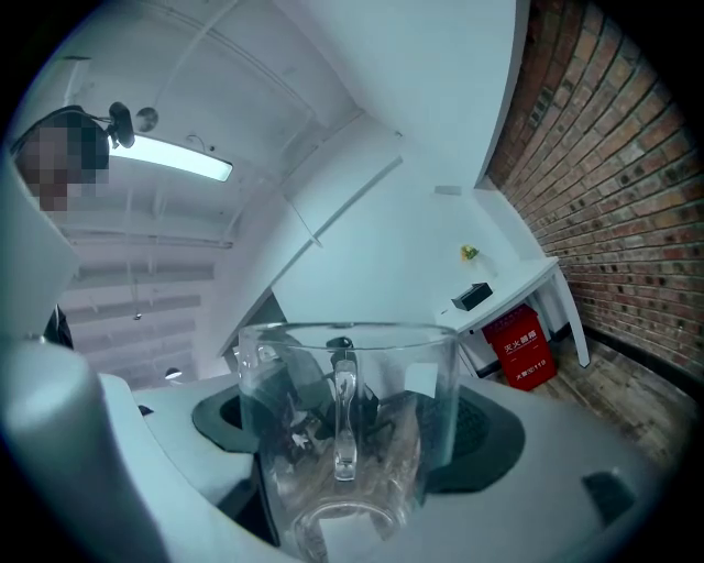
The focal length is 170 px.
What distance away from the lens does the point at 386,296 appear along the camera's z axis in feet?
5.007

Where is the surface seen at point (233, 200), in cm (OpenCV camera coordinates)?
(-177.4, -124.1, 204.9)

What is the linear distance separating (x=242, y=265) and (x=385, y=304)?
2.432m

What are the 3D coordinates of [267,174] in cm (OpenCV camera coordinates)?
(-112.0, -145.5, 185.6)

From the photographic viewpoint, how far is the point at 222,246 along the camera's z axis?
98.28 inches

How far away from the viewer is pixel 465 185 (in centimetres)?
103.1

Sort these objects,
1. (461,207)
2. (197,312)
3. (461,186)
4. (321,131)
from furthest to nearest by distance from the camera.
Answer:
(197,312) > (321,131) > (461,207) > (461,186)

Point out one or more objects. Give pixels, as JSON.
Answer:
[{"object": "cup", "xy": [345, 423]}]

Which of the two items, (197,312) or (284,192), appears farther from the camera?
(197,312)

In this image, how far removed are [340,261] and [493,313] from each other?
4.556 feet

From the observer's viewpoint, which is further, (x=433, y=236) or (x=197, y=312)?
(x=197, y=312)

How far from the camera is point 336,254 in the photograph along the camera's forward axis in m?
1.751

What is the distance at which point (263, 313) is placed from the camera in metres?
2.742

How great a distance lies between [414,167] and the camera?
1.251 metres

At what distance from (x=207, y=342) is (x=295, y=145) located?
210.01 inches

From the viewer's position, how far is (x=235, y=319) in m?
2.757

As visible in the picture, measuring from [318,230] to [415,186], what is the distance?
42.74 inches

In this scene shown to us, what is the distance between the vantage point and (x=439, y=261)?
130.3 cm
